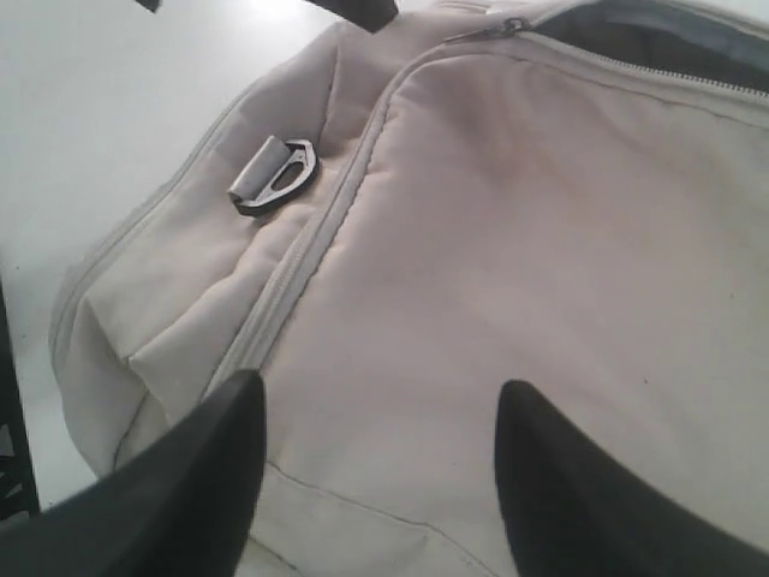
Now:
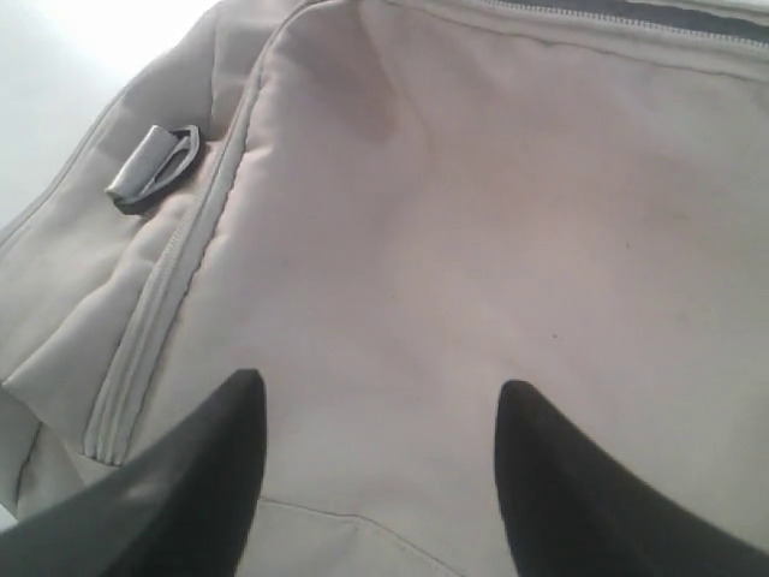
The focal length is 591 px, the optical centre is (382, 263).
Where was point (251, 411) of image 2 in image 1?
on the gripper
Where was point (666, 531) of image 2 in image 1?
on the gripper
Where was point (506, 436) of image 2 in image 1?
on the gripper
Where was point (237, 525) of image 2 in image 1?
on the gripper
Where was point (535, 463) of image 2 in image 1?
on the gripper
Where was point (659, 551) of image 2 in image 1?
on the gripper
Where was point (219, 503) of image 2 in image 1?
on the gripper
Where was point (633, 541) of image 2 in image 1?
on the gripper
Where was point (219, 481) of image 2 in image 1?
on the gripper
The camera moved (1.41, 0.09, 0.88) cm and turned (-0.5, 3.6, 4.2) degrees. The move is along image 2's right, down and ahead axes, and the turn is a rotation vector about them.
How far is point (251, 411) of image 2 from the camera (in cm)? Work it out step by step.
Match in image 1: it moves with the camera, so can't triangulate
Estimated depth ≈ 10.5 cm
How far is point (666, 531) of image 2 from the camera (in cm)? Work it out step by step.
Match in image 1: it moves with the camera, so can't triangulate
Estimated depth ≈ 7.0 cm
